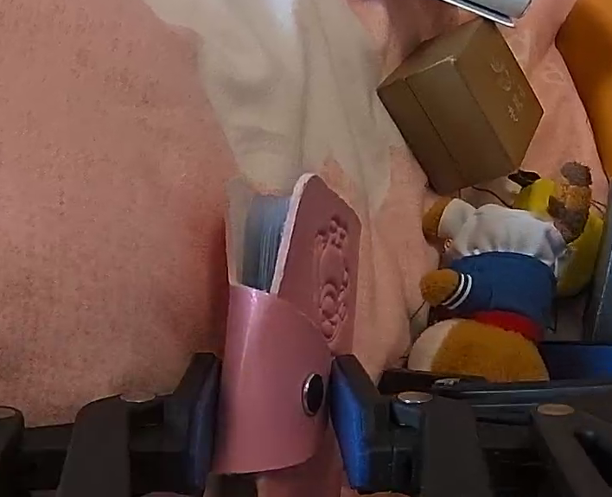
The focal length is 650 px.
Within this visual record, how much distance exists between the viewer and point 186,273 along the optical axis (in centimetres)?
14.6

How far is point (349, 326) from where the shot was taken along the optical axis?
17.3 cm

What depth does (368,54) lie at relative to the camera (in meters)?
0.27

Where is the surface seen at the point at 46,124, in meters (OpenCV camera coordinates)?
(-0.055, -0.026, 0.127)

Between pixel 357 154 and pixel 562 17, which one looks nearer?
pixel 357 154

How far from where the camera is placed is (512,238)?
0.816 ft

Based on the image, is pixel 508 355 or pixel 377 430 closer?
pixel 377 430

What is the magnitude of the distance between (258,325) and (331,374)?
0.97 inches

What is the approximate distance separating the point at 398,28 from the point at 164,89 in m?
0.16

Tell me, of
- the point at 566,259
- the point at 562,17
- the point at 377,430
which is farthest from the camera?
the point at 562,17

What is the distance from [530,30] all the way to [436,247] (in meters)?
0.15

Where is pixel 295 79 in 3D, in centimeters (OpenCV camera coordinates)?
(-0.3, -5.6, 21.1)

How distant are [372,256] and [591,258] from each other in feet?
0.33

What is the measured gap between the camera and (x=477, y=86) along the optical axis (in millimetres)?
259

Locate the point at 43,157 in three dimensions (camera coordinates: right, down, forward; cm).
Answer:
(-5.3, -1.8, 12.3)

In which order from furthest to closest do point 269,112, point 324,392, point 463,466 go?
point 269,112
point 324,392
point 463,466

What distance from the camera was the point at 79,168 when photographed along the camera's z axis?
0.424 feet

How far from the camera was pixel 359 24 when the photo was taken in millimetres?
267

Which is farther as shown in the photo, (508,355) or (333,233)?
(508,355)

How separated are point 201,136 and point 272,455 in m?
0.09

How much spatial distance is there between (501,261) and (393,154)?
0.07 metres

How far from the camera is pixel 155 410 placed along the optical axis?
109 mm

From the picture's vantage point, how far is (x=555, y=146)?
32.2 cm
